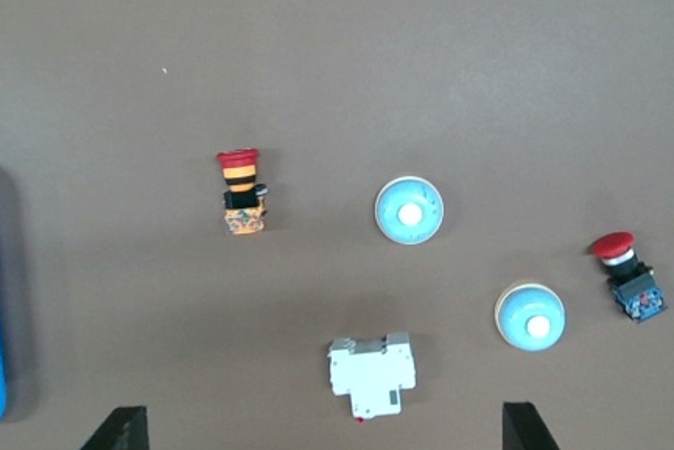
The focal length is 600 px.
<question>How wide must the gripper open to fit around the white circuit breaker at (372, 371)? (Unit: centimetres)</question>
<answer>7.8 centimetres</answer>
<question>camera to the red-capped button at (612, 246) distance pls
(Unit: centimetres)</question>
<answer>54.4 centimetres</answer>
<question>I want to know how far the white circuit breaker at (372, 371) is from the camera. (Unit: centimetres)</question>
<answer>55.6 centimetres</answer>
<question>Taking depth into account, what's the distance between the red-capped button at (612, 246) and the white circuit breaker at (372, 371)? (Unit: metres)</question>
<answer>0.246 metres</answer>
